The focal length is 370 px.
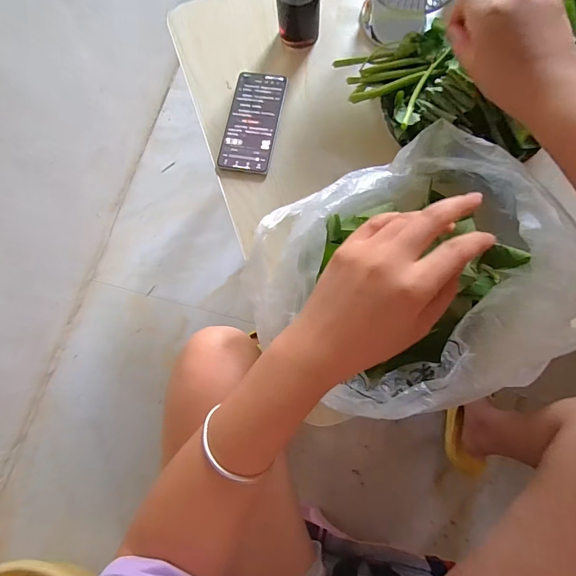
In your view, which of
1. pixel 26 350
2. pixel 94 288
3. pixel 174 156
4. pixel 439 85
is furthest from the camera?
pixel 174 156

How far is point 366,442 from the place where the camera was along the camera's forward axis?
0.811 metres

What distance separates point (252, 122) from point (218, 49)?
0.501ft

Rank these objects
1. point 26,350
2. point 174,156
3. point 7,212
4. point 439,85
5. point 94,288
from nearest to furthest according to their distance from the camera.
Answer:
point 439,85 → point 7,212 → point 26,350 → point 94,288 → point 174,156

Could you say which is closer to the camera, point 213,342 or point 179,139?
point 213,342

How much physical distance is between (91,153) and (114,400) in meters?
0.580

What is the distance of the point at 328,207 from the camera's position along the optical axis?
296 millimetres

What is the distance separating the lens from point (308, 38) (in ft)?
1.815

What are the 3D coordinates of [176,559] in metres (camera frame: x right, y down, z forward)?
(-0.085, 0.208, 0.280)

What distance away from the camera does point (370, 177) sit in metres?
0.321

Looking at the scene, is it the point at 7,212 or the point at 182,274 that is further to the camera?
the point at 182,274

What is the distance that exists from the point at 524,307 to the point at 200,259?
0.768 metres

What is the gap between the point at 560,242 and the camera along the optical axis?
29.6 centimetres

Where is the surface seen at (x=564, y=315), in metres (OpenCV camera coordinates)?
(0.226, 0.023, 0.300)

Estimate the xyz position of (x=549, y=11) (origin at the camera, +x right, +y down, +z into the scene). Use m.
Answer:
(0.195, -0.206, 0.272)

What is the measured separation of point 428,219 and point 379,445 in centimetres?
71.2

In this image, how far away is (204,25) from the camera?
576 mm

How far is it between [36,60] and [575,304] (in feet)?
3.027

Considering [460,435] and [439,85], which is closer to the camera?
[439,85]

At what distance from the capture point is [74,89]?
78.2cm

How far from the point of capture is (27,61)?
674 millimetres

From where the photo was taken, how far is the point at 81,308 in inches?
35.98

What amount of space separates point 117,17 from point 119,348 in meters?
0.787
